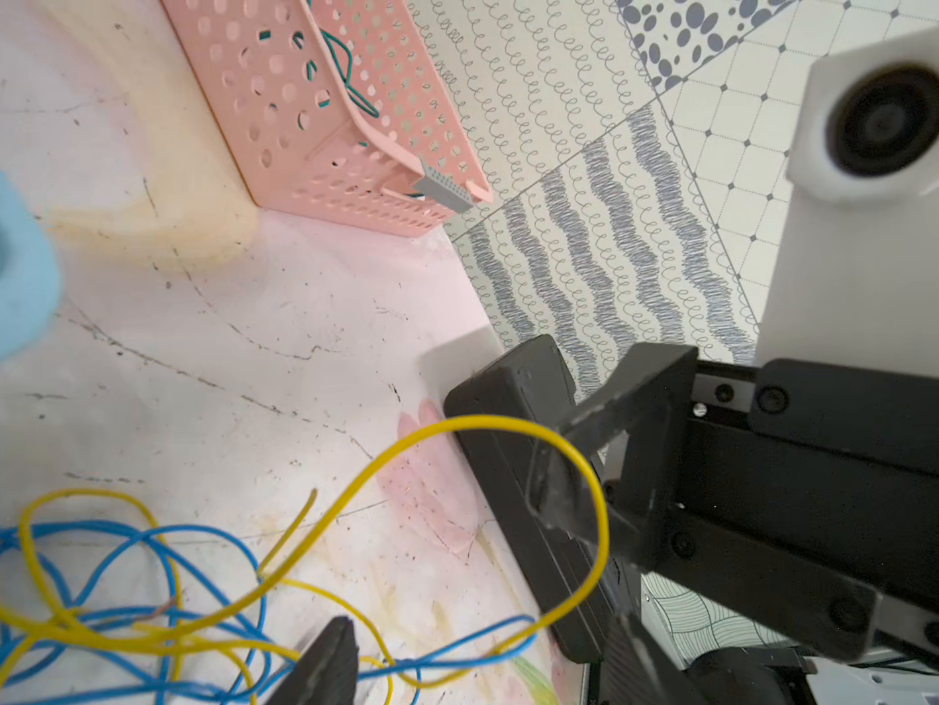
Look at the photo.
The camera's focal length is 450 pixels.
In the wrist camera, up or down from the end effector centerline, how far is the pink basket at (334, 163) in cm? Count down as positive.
-8.0
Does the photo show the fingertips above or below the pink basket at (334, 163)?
below
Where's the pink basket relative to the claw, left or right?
left
